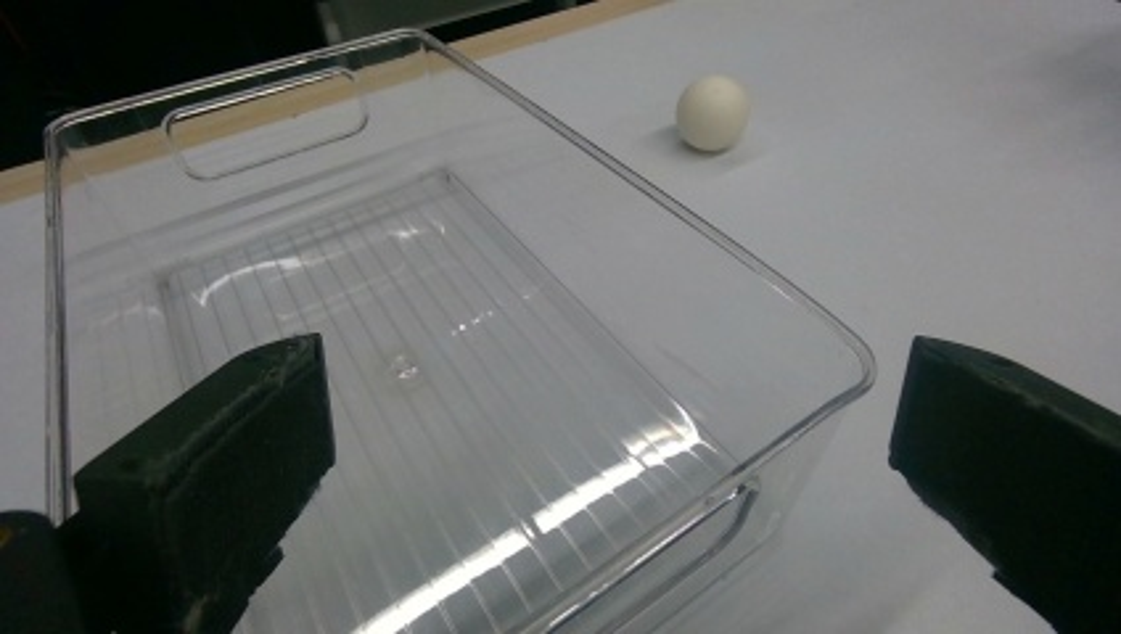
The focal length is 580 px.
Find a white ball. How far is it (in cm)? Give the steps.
Pixel: (715, 109)
Endpoints: (713, 77), (713, 151)
Size in pixels = 151 - 77 = 74 px
Physical size ≈ 4.0 cm
Distance = focal length · physical size / size in pixels = 580 · 4.0 / 74 = 31.4 cm
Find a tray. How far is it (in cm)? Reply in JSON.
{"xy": [593, 376], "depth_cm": 22.7}
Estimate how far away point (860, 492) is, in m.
0.19
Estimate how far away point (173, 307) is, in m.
0.26
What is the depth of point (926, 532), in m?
0.18
